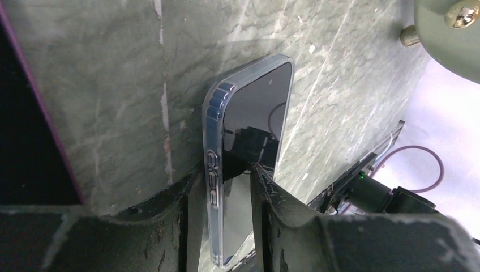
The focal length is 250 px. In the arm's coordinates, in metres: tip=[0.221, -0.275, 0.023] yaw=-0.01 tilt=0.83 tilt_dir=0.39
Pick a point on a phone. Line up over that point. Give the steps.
Phone: pixel (245, 104)
Going straight down, the gripper lands at: (229, 166)
Gap right in the picture ≈ 0.007 m
Gap up in the picture ≈ 0.042 m
Picture right, in the arm's axes = (cos(yaw), sin(yaw)) = (cos(-0.01), sin(-0.01)) = (1.000, -0.010)
Picture up, in the arm's axes = (-sin(yaw), cos(yaw)) = (0.010, 1.000)
Move = gap right * picture right + gap up * picture up = 0.007 * (1.000, -0.010) + 0.042 * (0.010, 1.000) = (0.007, 0.042) m
New position = tip + move = (0.221, -0.275) + (0.007, 0.042) = (0.228, -0.233) m
Length of the move = sqrt(0.007^2 + 0.042^2) = 0.043 m
Lined up before moving (within 0.02 m)? 0.043 >= 0.02, so no
